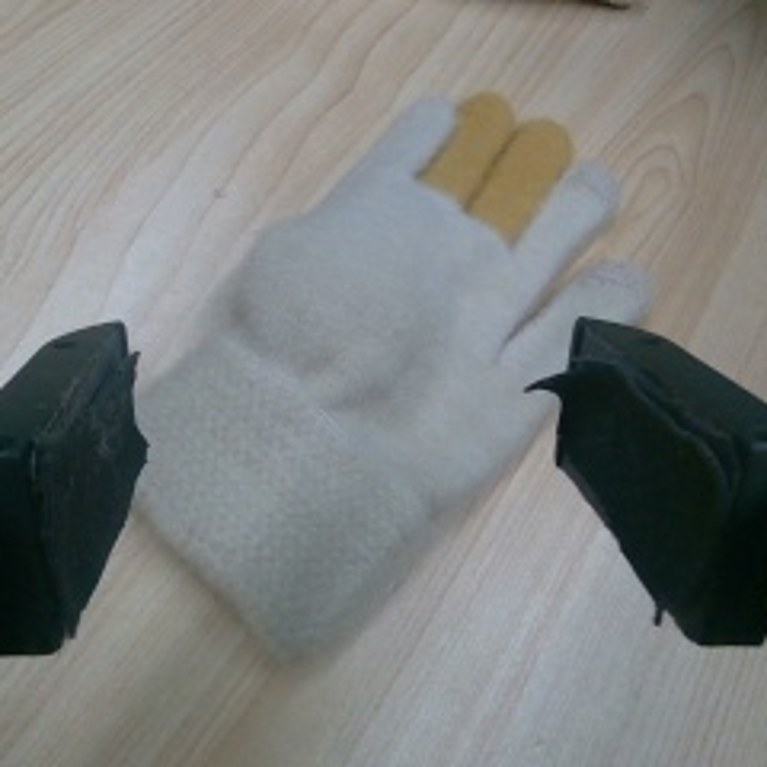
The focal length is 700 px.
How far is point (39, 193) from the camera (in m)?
0.219
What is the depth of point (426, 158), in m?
0.228
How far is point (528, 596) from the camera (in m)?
0.182
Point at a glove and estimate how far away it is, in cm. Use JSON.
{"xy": [340, 417], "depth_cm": 18.0}
